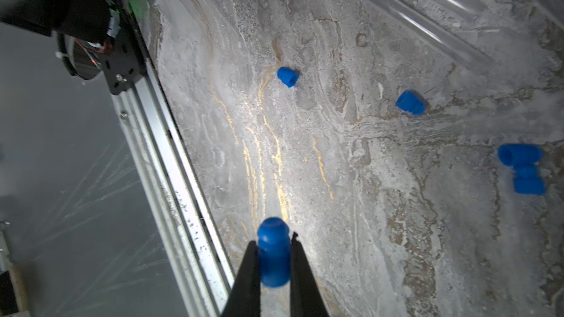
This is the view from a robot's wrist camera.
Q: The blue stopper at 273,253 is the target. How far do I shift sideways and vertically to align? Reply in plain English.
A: 0.1 in left and 0.3 in up, roughly.
